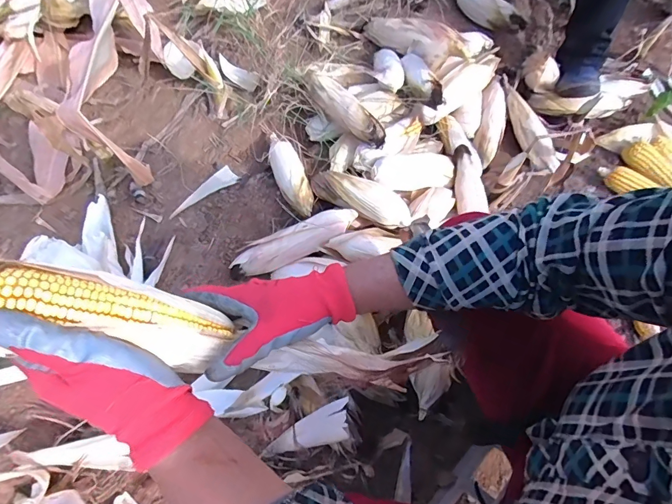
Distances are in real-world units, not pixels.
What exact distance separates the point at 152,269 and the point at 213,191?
0.225 meters

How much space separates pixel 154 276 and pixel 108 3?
2.176ft

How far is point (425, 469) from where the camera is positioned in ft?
2.204

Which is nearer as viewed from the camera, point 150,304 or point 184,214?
point 150,304

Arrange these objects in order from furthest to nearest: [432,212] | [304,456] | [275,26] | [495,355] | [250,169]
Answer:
[275,26]
[250,169]
[432,212]
[304,456]
[495,355]

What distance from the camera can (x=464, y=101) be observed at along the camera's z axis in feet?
3.099

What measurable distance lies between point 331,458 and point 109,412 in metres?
0.499

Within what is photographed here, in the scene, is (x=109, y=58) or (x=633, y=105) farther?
(x=633, y=105)

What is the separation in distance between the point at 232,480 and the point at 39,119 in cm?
79.8

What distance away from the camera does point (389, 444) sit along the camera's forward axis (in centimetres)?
66.4

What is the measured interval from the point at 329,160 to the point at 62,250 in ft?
1.886

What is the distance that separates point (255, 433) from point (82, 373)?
50.2 cm

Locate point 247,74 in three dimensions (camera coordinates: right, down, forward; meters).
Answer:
(-0.226, -0.451, 1.020)

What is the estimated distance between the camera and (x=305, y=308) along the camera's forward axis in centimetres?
34.1

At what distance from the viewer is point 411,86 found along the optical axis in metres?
0.936

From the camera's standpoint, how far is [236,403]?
675mm

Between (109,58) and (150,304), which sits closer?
(150,304)

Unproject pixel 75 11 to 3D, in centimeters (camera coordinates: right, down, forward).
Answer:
(-68.2, -62.8, 105.5)

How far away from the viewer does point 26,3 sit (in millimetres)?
1048

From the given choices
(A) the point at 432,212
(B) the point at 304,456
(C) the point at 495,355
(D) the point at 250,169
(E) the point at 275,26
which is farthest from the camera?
(E) the point at 275,26

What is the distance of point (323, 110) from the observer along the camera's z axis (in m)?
0.896

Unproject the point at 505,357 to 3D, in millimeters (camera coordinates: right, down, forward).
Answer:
(217, 136, 503)

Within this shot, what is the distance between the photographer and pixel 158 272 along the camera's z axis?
2.614 ft
